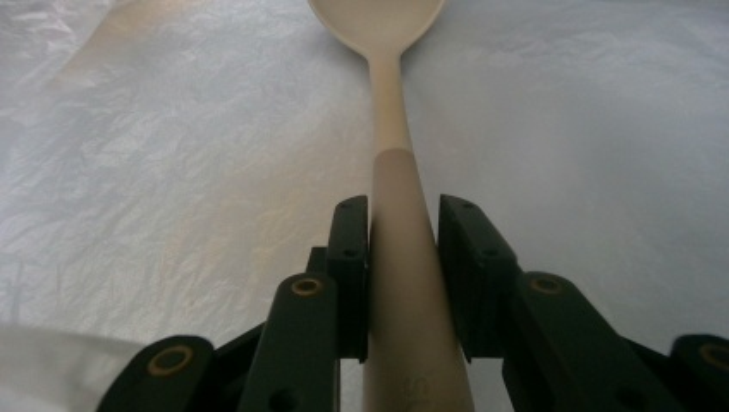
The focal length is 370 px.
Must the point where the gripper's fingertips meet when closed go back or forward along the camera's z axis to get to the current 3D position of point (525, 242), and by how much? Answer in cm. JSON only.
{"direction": "forward", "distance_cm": 5.4}

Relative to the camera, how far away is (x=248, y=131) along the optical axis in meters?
0.22

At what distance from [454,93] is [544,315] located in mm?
187

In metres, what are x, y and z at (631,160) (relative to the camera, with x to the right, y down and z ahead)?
(0.133, -0.023, 0.184)

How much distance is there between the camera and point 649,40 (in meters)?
0.23

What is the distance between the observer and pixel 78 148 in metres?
0.23

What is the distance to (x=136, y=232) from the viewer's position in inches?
7.53

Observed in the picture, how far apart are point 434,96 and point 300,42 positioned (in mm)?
110

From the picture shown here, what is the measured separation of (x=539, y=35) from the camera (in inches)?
9.72

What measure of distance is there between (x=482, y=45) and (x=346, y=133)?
11.5 cm

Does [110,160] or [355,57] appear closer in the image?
[110,160]

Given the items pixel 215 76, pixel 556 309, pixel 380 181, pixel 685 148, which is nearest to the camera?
pixel 556 309

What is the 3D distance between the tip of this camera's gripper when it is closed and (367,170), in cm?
8.7

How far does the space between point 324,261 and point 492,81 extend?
0.617 ft

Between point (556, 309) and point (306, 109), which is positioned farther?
point (306, 109)

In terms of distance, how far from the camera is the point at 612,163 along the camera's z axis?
0.18m

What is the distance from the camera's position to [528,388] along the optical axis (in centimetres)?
6.3

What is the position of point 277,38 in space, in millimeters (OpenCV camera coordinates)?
(-64, -123, 273)

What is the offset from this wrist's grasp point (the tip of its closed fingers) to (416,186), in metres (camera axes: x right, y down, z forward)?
(0.009, -0.015, 0.021)

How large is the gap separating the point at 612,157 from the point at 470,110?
7.7cm

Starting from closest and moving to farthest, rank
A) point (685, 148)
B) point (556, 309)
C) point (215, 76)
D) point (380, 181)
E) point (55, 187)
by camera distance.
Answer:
point (556, 309), point (380, 181), point (685, 148), point (55, 187), point (215, 76)

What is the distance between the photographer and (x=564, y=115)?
0.674 feet

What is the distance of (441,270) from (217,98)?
20.8 centimetres

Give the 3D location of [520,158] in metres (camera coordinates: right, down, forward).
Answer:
(0.081, -0.025, 0.194)

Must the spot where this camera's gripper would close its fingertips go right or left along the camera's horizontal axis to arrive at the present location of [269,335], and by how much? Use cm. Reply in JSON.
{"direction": "left", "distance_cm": 2.5}

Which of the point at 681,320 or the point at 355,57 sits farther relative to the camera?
the point at 355,57

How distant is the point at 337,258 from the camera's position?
0.258ft
